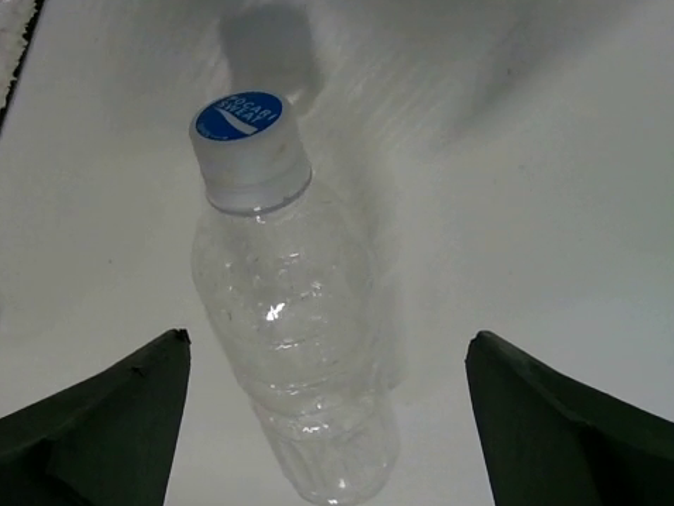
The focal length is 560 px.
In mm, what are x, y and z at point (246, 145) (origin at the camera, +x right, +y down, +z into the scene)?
(-23, -27, 139)

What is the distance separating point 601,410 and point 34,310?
25.6cm

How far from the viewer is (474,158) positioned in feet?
0.649

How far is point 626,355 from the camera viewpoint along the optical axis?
0.936 ft

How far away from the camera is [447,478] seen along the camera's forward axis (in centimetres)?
40.0

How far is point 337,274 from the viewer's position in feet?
0.648

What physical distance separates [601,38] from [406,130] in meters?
0.065

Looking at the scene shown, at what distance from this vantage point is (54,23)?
16.4cm

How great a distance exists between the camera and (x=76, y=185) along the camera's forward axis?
0.208 m

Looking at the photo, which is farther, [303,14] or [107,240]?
[107,240]

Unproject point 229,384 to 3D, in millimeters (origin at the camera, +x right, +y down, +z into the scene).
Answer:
(-60, 73, 309)

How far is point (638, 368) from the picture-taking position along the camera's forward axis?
0.965 feet

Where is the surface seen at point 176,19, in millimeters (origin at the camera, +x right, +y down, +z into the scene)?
(-47, -69, 163)

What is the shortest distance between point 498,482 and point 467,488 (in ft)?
1.064

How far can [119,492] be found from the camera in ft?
0.315

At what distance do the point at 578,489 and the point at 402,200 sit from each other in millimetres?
141

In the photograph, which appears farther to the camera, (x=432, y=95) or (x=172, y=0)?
(x=432, y=95)

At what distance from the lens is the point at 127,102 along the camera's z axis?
18.3 cm

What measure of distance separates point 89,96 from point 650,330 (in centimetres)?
26.7

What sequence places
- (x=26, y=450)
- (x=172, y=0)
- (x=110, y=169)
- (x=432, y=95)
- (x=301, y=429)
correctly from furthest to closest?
(x=301, y=429) > (x=110, y=169) > (x=432, y=95) > (x=172, y=0) > (x=26, y=450)

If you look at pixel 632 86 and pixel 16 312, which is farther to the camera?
pixel 16 312

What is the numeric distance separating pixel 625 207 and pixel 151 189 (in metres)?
0.182

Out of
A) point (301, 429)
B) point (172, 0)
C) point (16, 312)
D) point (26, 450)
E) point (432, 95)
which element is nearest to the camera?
point (26, 450)
